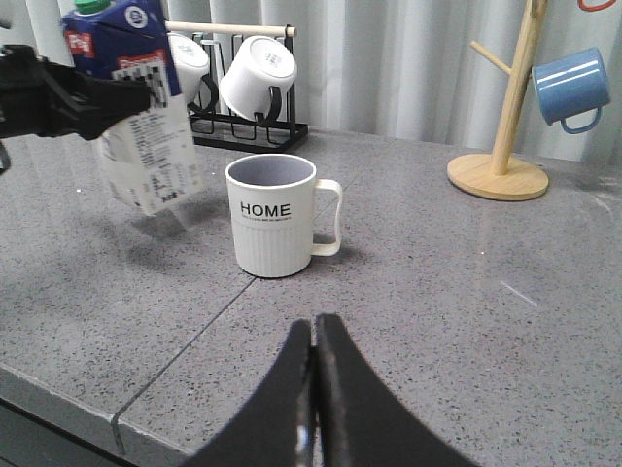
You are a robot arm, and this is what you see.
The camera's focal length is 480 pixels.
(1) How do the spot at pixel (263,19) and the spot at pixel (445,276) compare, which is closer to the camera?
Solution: The spot at pixel (445,276).
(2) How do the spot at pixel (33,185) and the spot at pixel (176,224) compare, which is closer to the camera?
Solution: The spot at pixel (176,224).
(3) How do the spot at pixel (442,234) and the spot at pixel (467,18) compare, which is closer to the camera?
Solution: The spot at pixel (442,234).
